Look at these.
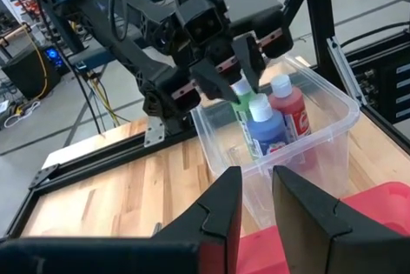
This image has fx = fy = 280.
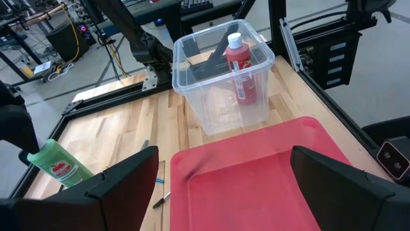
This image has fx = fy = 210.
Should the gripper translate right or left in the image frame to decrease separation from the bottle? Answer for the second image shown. left
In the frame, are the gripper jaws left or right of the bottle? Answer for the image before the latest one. left
